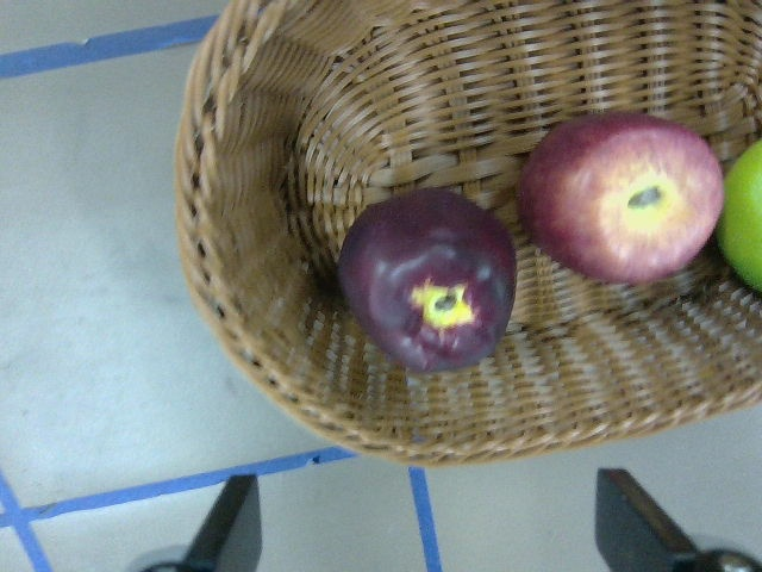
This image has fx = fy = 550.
Prompt: Determine the displacement, expressed in the gripper frame, that brings the fingertips to the green apple at (739,229). Report lengths in cm. Count right and up and forward as positive.
Response: [15.1, 7.3, 10.1]

